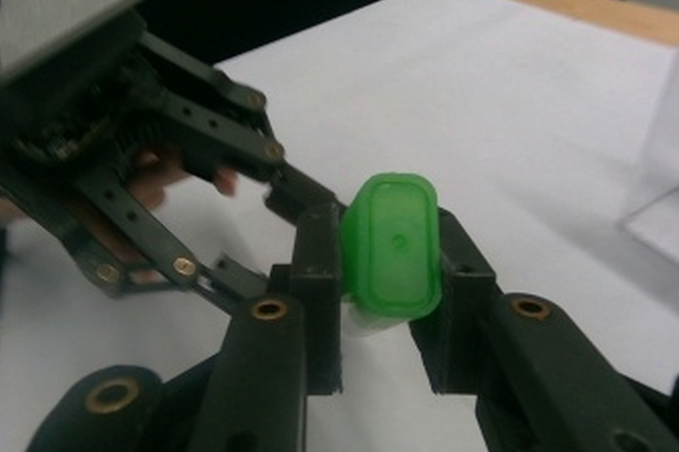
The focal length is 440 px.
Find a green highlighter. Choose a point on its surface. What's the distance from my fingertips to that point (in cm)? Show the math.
Where the fingertips would meet: pixel (368, 241), depth ≈ 11.2 cm
Green highlighter: pixel (389, 224), depth ≈ 8.4 cm
Ahead = object depth − fingertip depth = 8.4 − 11.2 = -2.8 cm
Right of the fingertips ≈ 0.2 cm
Down from the fingertips ≈ -0.5 cm
Distance = √(ahead² + right² + down²) = √((-2.8)² + 0.2² + (-0.5)²) = 2.9 cm
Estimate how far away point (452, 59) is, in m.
0.38
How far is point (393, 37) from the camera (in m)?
0.43
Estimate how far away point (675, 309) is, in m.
0.19
